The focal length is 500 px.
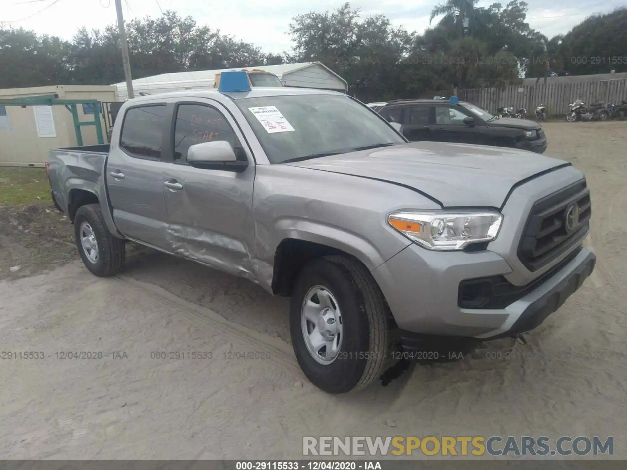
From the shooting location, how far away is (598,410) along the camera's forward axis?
2.89 metres

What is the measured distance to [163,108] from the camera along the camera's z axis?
4404mm

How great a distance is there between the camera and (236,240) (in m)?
3.61

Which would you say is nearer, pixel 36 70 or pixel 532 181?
pixel 532 181

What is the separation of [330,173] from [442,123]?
28.7 feet

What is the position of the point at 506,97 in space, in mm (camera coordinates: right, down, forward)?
(9781, -6959, 25433)

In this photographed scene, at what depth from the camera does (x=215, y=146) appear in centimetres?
331

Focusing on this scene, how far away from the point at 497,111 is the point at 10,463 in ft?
84.0

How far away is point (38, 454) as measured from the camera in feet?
9.27

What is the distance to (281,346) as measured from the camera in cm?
389

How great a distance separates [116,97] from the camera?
16050mm

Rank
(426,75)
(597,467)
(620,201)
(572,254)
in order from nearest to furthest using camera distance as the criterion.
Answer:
(597,467), (572,254), (620,201), (426,75)

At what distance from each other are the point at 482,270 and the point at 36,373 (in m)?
3.25

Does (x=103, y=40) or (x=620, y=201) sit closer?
(x=620, y=201)

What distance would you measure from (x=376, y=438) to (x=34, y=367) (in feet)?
8.71

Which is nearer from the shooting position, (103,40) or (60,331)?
(60,331)

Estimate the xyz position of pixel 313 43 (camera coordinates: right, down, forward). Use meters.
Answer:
(-0.03, -14.99, 39.11)

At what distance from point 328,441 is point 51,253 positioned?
513 cm

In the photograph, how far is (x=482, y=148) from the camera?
3.73m

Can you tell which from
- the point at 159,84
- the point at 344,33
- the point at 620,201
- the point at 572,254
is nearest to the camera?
the point at 572,254

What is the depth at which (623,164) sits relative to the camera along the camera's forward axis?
10459mm

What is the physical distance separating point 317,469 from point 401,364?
1.06m

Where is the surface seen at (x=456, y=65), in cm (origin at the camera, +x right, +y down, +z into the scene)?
(850, -1006, 2977)
